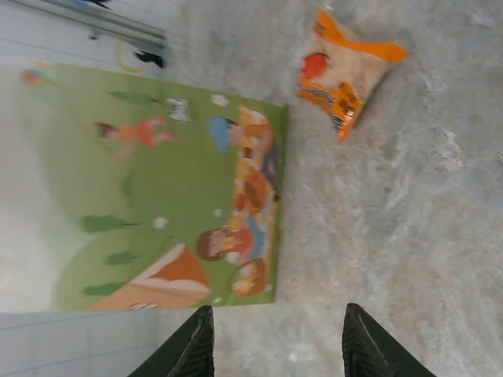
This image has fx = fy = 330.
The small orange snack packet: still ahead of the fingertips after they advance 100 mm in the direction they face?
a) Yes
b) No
a

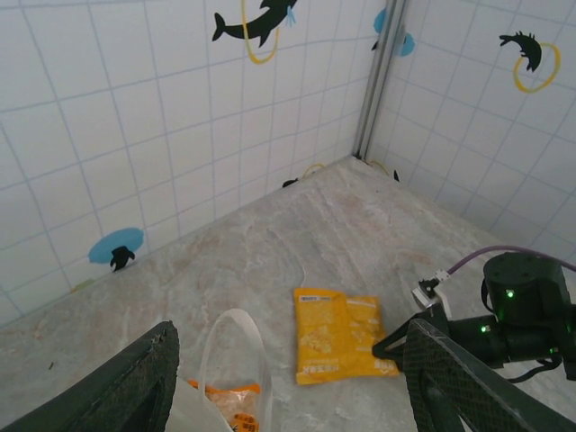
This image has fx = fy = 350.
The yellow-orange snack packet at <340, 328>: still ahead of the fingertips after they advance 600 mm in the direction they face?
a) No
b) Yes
a

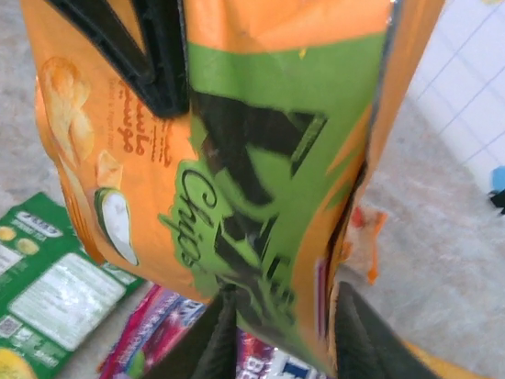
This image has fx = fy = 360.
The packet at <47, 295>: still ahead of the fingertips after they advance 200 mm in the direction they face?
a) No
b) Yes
a

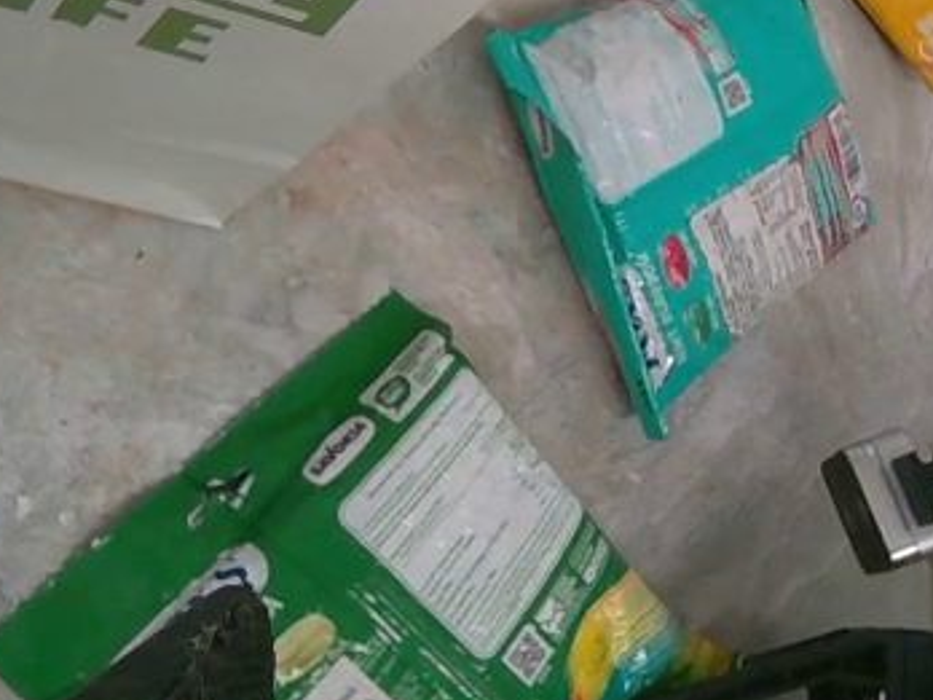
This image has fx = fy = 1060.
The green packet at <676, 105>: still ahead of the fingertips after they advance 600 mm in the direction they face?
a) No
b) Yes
a

